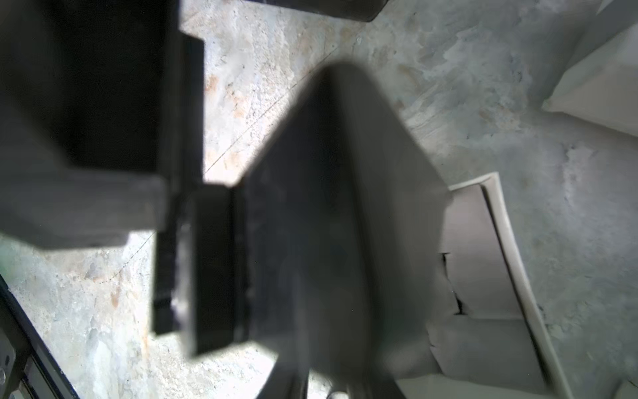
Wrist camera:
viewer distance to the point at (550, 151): 10.2 centimetres.
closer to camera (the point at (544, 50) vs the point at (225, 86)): The point at (544, 50).
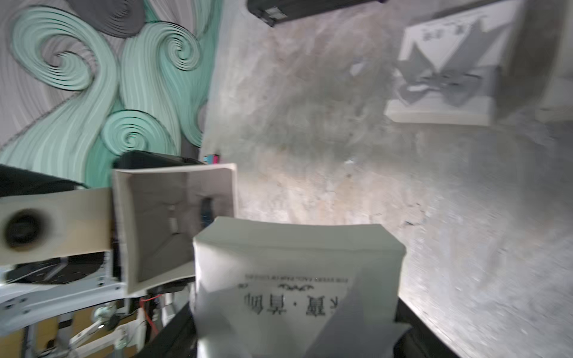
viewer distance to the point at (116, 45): 56.0 centimetres.
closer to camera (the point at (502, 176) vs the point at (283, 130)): The point at (502, 176).
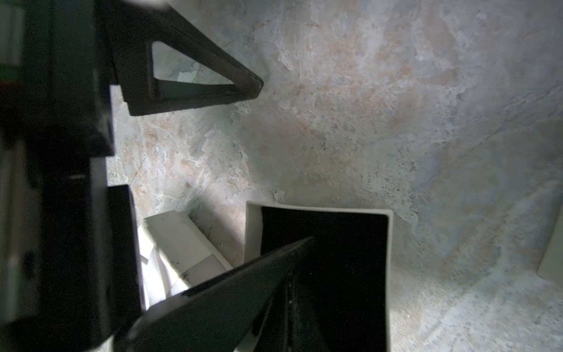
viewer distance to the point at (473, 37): 10.6 centimetres.
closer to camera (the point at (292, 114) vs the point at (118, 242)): The point at (118, 242).
